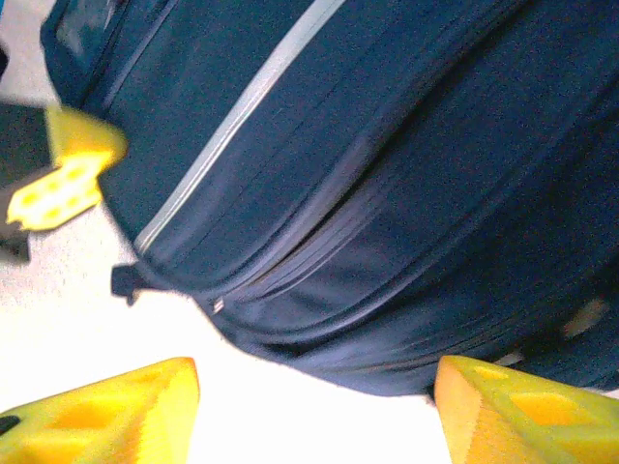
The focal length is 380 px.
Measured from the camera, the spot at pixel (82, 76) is 0.262 meters away.
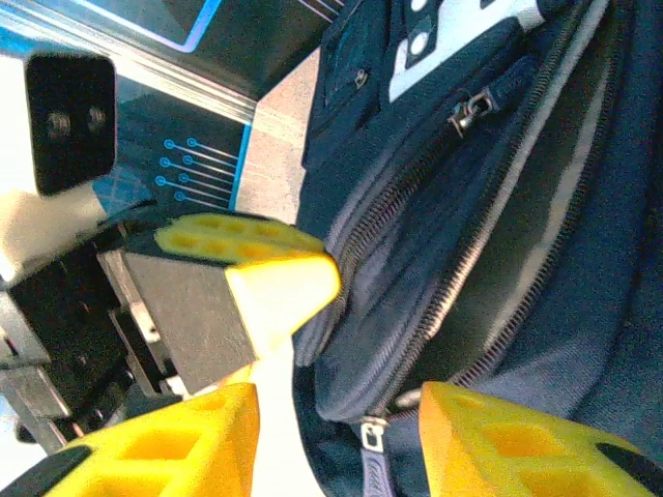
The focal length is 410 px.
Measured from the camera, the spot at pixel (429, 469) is 0.086 meters away.
